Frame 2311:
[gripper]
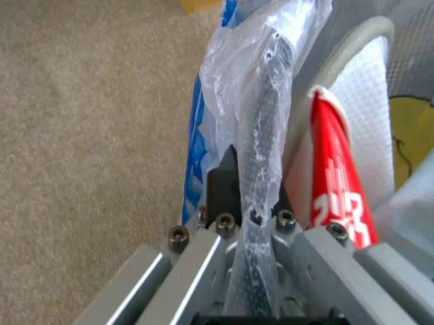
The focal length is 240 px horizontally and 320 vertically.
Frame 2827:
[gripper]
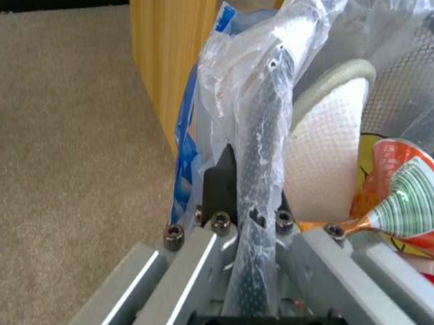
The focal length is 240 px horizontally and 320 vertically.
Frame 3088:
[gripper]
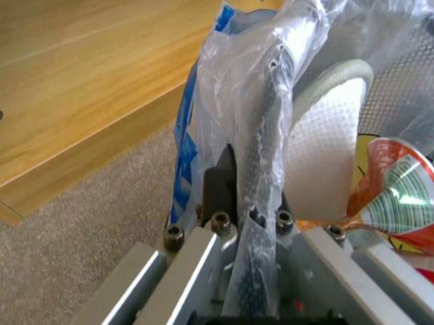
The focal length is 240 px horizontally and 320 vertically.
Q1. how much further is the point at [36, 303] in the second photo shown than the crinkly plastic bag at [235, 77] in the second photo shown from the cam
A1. ~9.8 inches.

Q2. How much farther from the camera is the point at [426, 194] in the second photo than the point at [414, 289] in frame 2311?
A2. 1.8 inches.

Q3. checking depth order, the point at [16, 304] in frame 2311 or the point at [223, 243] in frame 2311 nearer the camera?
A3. The point at [223, 243] in frame 2311.

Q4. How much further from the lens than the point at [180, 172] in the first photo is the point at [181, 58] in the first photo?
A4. ~3.6 inches.

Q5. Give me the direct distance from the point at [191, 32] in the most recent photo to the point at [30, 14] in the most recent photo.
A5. ~10.0 inches.

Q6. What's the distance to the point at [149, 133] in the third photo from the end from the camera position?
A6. ~16.8 inches.

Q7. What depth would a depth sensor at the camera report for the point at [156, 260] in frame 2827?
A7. ~3.3 inches.

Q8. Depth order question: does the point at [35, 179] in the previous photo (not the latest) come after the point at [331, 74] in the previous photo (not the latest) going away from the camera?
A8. Yes.

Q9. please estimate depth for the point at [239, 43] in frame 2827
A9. ~4.9 inches.

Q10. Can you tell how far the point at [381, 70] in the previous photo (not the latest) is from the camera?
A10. ~6.3 inches.

